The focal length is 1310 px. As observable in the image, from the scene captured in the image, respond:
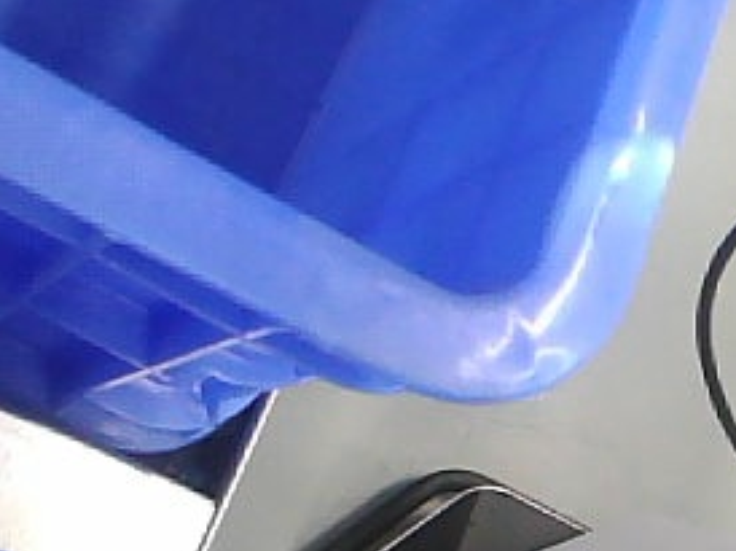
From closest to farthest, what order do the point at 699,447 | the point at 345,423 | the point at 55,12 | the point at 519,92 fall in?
the point at 519,92 → the point at 55,12 → the point at 345,423 → the point at 699,447

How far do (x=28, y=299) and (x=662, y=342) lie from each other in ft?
3.760

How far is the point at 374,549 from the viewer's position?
1090mm

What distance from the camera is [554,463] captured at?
124.4 centimetres

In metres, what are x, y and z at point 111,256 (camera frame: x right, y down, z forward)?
(-0.036, -0.003, 0.186)

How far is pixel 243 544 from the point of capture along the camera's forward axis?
1.130 metres

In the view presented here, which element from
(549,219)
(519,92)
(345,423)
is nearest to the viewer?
(549,219)

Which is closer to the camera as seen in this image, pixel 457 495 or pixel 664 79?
pixel 664 79

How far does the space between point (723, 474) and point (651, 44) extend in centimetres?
116.6

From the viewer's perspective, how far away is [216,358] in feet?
0.783

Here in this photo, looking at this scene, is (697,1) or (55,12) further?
(55,12)

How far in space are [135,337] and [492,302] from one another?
0.249 ft

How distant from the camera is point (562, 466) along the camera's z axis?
1246mm

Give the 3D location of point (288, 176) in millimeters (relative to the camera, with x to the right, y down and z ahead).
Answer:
(-21, -26, 345)

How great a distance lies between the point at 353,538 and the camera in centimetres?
116.3

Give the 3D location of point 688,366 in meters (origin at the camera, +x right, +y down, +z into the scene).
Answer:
(0.324, 0.092, 1.318)

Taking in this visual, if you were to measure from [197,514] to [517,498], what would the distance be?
846 millimetres

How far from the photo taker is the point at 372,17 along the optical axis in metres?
0.361

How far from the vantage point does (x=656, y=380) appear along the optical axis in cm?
130.2

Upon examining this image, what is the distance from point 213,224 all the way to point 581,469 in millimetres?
1124

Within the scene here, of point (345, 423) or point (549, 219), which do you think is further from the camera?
point (345, 423)

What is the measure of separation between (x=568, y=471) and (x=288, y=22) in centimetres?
94.9

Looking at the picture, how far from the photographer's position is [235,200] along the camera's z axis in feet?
0.552
